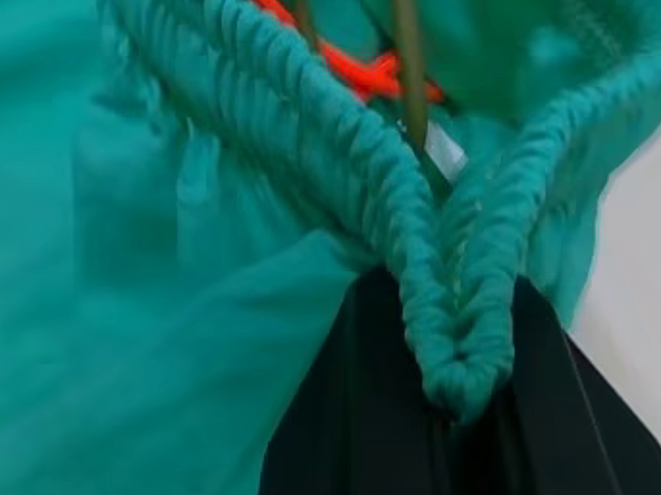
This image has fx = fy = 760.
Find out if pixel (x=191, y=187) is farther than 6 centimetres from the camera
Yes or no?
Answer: Yes.
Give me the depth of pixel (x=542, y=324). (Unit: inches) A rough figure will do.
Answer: 3 inches.
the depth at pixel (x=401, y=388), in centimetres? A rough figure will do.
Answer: 7 centimetres.
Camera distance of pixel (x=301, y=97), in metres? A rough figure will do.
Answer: 0.09 metres.
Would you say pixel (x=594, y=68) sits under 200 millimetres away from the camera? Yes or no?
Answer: Yes.
